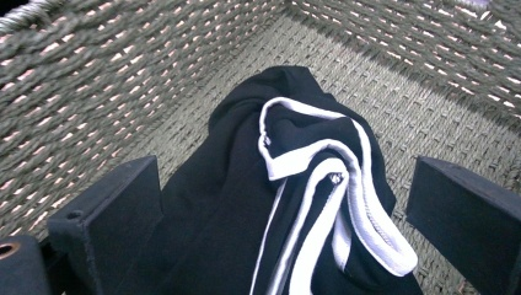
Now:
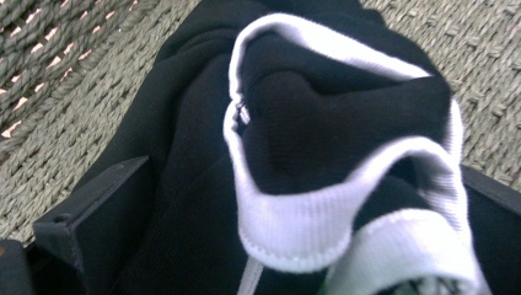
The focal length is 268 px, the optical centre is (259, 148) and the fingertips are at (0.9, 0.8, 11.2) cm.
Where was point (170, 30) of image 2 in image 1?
[216, 98]
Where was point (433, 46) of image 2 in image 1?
[367, 113]
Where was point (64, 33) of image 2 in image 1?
[161, 98]
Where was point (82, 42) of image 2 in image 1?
[167, 103]
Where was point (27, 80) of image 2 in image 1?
[137, 122]
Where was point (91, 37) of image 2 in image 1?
[171, 100]
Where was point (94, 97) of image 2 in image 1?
[169, 135]
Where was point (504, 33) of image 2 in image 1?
[403, 108]
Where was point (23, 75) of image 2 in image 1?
[136, 120]
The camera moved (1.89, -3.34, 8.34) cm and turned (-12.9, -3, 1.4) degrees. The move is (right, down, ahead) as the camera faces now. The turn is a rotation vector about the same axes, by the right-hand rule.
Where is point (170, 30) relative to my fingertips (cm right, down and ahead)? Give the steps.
Same point in image 1: (216, 98)
Lens distortion: small
Corrected for the turn = (216, 98) rotated by (12.9, 3, -1.4) degrees = (226, 33)
Shift in x = 226 − 170 = 56 px
Pixels from centre = 226 − 259 = -33 px
Depth = (focal length × move right − pixels from centre × move ahead) ÷ shift = (268 × 1.89 − (-33) × 8.34) ÷ 56 = (506.52 − (-275.22)) ÷ 56 = 781.74 ÷ 56 = 14.0 cm
Right of the camera = (x − centre x) × depth ÷ focal length = (170 − 259) × 14.0 ÷ 268 = -4.6 cm
Down from the camera = (y − centre y) × depth ÷ focal length = (30 − 148) × 14.0 ÷ 268 = -6.2 cm
From the fingertips = (right, down, depth) − fingertips = (-4.6, -6.2, 14.0) − (0.9, 0.8, 11.2) = (-5.5, -7.0, 2.8) cm
Between the fingers? no
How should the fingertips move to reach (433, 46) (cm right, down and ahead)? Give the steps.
Same point in image 1: (367, 113)
Lens distortion: small
Corrected for the turn = (367, 113) rotated by (12.9, 3, -1.4) degrees = (389, 44)
Shift in x = 389 − 433 = -44 px
Pixels from centre = 389 − 259 = 130 px
Depth = (focal length × move right − pixels from centre × move ahead) ÷ shift = (268 × 1.89 − 130 × 8.34) ÷ (-44) = (506.52 − 1084.2) ÷ (-44) = -577.68 ÷ (-44) = 13.1 cm
Right of the camera = (x − centre x) × depth ÷ focal length = (433 − 259) × 13.1 ÷ 268 = 8.5 cm
Down from the camera = (y − centre y) × depth ÷ focal length = (46 − 148) × 13.1 ÷ 268 = -5.0 cm
From the fingertips = (right, down, depth) − fingertips = (8.5, -5.0, 13.1) − (0.9, 0.8, 11.2) = (7.6, -5.8, 1.9) cm
Between the fingers? no
